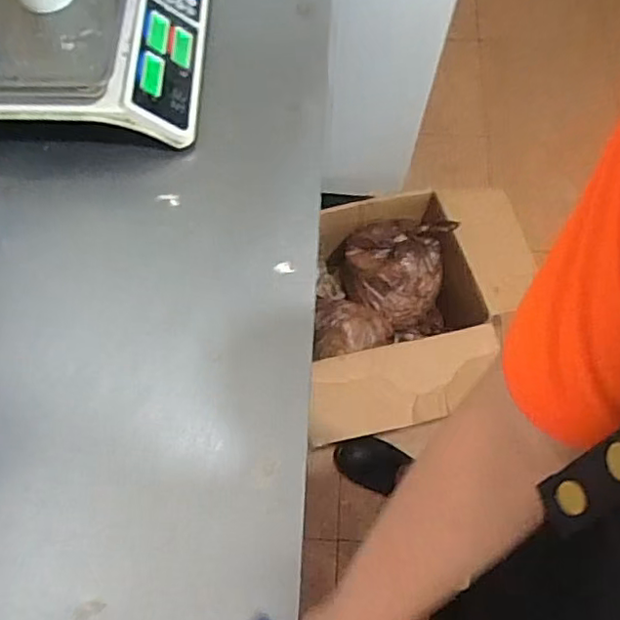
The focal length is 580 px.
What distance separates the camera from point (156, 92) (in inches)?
29.27

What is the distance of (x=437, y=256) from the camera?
135.8 centimetres

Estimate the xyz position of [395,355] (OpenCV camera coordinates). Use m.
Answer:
(0.171, 0.101, 1.197)

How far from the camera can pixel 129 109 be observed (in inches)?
27.61

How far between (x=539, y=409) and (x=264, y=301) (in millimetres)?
402

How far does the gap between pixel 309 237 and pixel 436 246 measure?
714mm

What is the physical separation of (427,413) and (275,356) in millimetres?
627

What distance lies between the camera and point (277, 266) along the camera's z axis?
0.68 metres

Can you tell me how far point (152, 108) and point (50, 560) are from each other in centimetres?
52.2

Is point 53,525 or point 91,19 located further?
point 91,19

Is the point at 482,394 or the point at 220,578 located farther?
the point at 220,578

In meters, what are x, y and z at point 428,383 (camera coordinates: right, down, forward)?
(0.234, 0.155, 1.184)

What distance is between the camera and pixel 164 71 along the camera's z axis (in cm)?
76.5

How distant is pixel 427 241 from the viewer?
4.448ft

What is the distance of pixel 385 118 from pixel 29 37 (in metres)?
0.89

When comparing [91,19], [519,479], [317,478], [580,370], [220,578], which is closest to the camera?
[580,370]

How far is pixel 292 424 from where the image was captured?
1.943ft

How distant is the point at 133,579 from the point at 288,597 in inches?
5.90

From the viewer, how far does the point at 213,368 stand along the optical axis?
62.1 centimetres

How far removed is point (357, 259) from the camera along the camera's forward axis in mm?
1371

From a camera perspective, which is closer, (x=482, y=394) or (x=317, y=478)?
(x=482, y=394)

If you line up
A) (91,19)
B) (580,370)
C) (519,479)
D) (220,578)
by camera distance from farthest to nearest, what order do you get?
(91,19) > (220,578) > (519,479) > (580,370)

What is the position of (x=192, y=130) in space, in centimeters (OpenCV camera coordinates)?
(-15.2, -22.3, 75.9)
